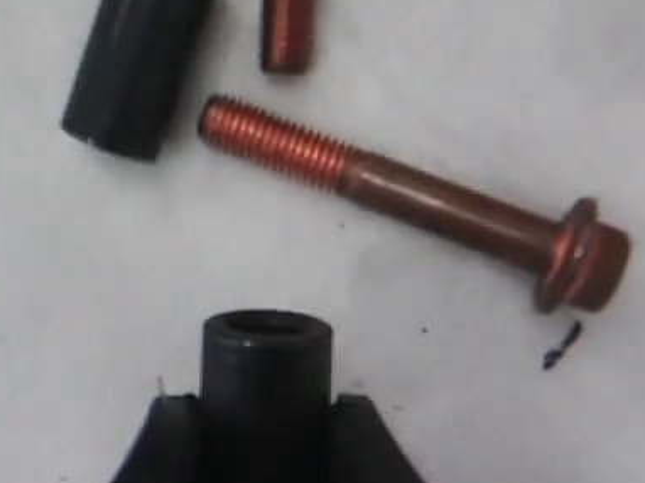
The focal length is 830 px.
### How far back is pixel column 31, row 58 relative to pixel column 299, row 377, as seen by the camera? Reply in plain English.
The depth offset of pixel column 31, row 58 relative to pixel column 299, row 377 is 37 mm.

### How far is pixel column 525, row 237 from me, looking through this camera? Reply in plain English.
Pixel column 525, row 237 is at a depth of 133 mm.

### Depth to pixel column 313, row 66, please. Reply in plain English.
The depth of pixel column 313, row 66 is 139 mm.

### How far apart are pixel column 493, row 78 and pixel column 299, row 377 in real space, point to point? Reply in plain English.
The 3D distance between pixel column 493, row 78 and pixel column 299, row 377 comes to 65 mm.

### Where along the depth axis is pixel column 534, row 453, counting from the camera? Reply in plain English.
The distance from the camera to pixel column 534, row 453 is 152 mm.

